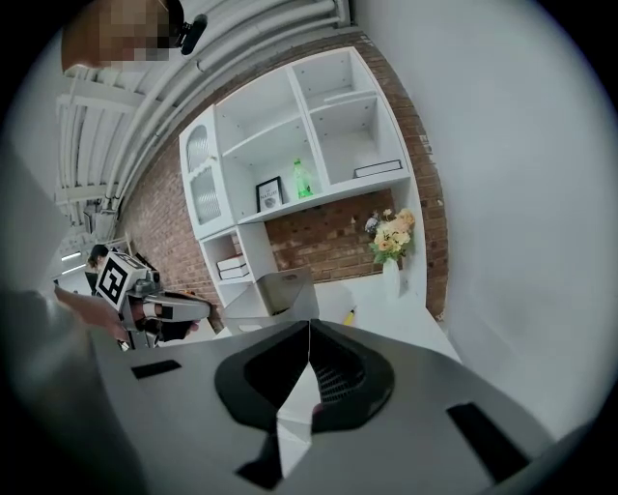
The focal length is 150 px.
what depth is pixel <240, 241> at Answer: 60.5 centimetres
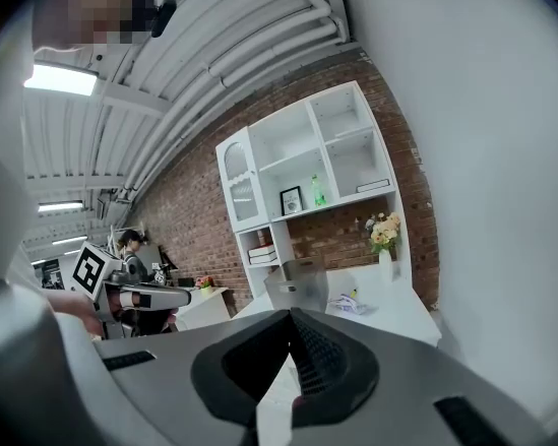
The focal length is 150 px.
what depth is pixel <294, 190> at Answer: 107.7 centimetres
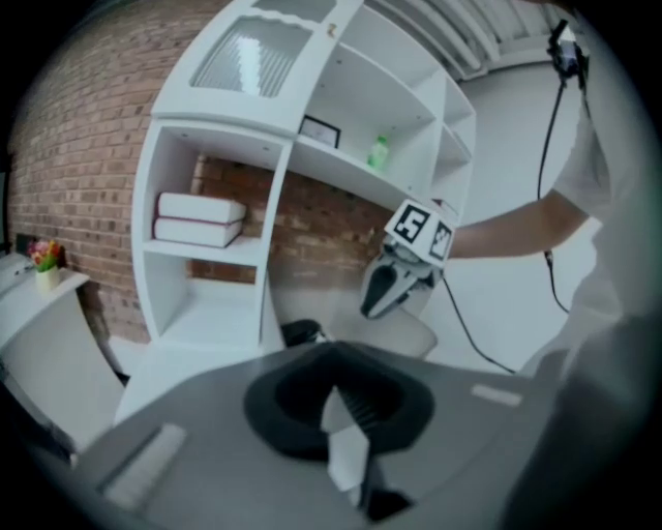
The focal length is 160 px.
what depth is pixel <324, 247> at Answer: 68.6 centimetres
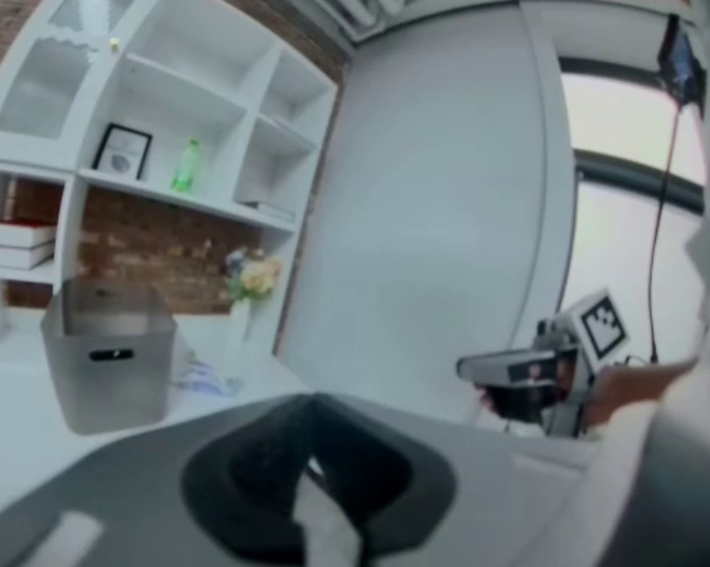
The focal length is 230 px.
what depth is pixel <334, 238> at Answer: 114.3 centimetres
